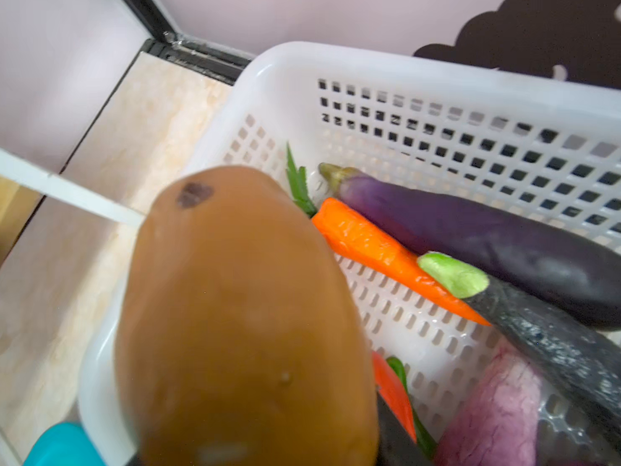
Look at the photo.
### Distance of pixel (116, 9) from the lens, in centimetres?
39.8 centimetres

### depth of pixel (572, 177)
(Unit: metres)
0.164 metres

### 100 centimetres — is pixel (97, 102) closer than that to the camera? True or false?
true

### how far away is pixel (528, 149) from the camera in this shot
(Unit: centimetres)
16.3 centimetres

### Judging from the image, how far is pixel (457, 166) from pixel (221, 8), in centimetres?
35.2 centimetres

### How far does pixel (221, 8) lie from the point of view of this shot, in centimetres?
35.0 centimetres

